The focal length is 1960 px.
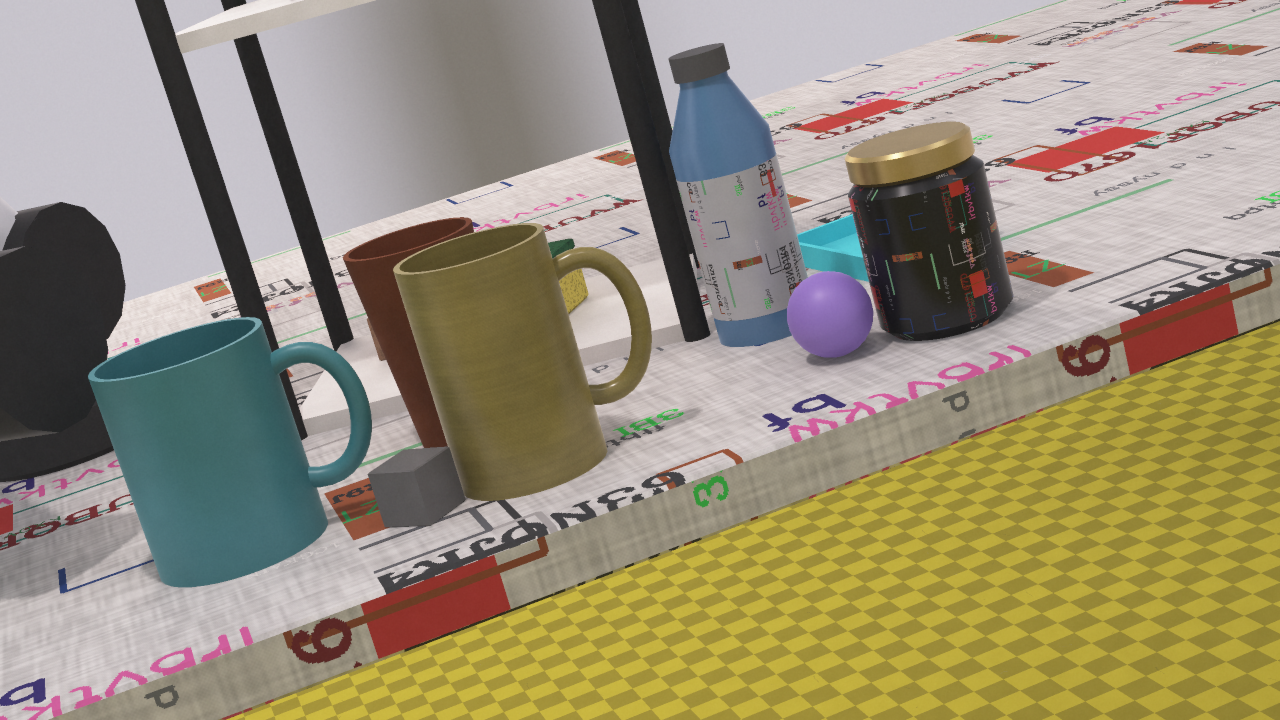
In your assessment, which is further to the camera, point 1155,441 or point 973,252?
point 1155,441

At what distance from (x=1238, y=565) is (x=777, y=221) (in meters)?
1.659

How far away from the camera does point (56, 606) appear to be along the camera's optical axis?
3.046 feet

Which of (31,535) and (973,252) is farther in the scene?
(31,535)

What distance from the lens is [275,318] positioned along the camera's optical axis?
145.5 centimetres

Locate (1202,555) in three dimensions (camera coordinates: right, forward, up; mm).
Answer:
(732, 2551, -255)

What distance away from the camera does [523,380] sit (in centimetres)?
88.5

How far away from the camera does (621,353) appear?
3.565 feet

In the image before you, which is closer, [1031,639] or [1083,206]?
[1083,206]

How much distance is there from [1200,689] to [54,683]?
1.666 metres

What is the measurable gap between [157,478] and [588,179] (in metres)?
0.828

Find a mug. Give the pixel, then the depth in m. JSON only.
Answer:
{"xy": [514, 357], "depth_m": 0.882}

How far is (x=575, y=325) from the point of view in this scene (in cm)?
114.2

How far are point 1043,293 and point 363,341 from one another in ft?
1.526

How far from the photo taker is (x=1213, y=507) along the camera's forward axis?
2686 millimetres

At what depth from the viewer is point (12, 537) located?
106.7 centimetres

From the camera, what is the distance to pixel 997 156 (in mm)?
1321

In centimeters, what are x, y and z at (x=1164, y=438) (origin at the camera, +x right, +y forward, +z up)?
(79.6, 297.5, -11.9)

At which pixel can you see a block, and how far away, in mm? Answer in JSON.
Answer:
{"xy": [416, 487], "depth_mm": 888}
